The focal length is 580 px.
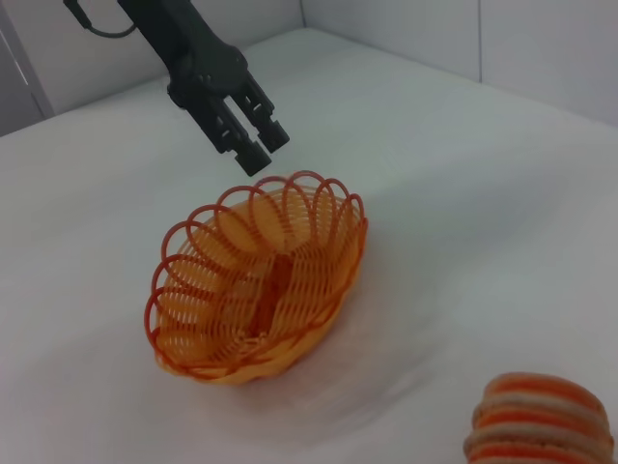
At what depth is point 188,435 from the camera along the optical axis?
0.320 m

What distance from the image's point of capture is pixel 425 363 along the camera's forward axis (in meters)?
0.329

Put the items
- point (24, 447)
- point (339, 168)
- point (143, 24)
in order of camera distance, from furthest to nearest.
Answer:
point (339, 168)
point (143, 24)
point (24, 447)

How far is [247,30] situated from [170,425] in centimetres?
66.9

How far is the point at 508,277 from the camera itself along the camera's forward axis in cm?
37.2

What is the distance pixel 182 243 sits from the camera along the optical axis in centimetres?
47.4

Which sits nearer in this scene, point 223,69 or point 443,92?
point 223,69

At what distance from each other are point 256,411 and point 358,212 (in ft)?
0.600

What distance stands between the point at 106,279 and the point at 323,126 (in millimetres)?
272

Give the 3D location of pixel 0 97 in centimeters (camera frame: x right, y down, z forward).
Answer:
(-52.3, -22.6, 98.1)

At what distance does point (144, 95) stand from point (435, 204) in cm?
49.6

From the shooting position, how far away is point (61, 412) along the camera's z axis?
0.352 metres

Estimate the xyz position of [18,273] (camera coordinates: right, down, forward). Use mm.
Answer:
(-244, 33, 486)

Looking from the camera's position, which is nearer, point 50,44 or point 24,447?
point 24,447

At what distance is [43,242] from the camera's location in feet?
1.708

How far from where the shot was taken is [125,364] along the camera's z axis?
1.227 feet

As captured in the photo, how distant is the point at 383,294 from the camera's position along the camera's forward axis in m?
0.382

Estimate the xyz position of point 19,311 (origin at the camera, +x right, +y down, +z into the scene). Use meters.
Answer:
(-0.221, 0.059, 0.442)

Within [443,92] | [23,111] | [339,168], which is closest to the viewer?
[339,168]

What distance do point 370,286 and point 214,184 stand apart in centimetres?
22.3

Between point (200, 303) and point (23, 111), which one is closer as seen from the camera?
point (200, 303)

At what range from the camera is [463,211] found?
439 millimetres

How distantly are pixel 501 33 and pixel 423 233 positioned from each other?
0.824 feet
